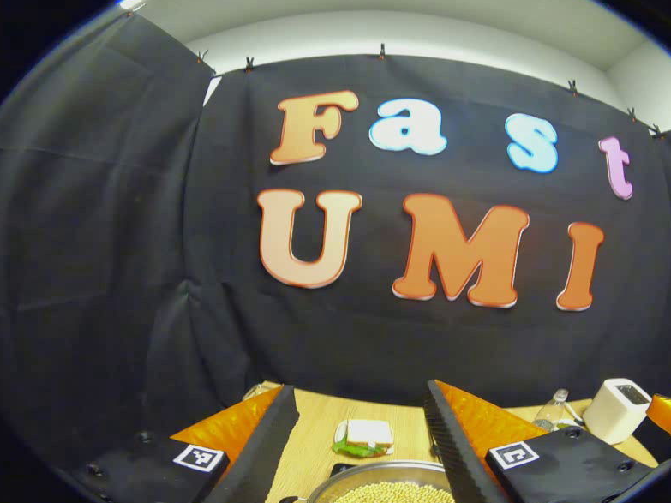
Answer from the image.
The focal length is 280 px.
Of the wooden table seen at 319,442 and the spot at pixel 302,245, the lower depth value goes to the wooden table seen at 319,442.
Between the spot at pixel 270,230 and the spot at pixel 527,206, the nearer to the camera turns out to be the spot at pixel 527,206.
In camera coordinates, the spot at pixel 326,218 has a depth of 26.3 inches.
The spot at pixel 446,92 is at a depth of 23.3 inches.
